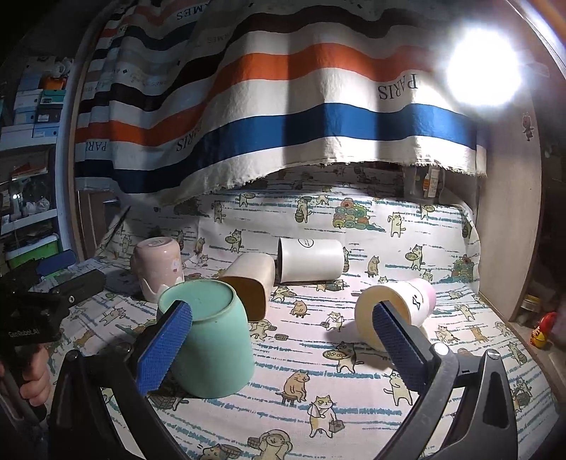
If the arm slides the green mug to the left in the image, does that move it away from or toward the white cup at [303, 259]? -> Away from
Wedging a spacer between the white cup at [303, 259] and the beige cup at [156, 262], should it be placed just right or left of the white cup at [303, 259] in the image? -> Left
Suppose someone stood far beyond both objects, looking straight back toward the camera. Which would be farther from them, the green mug or the beige cup at [156, 262]? -> The green mug
Moving the white cup at [303, 259] and the green mug only sideways so that one eclipses the other as seen from the camera, which gets eclipsed, the green mug or the white cup at [303, 259]? -> The white cup
If this photo were rotated 90 degrees clockwise, would the beige cup at [156, 262] end up nearer the bottom or top? -> Top
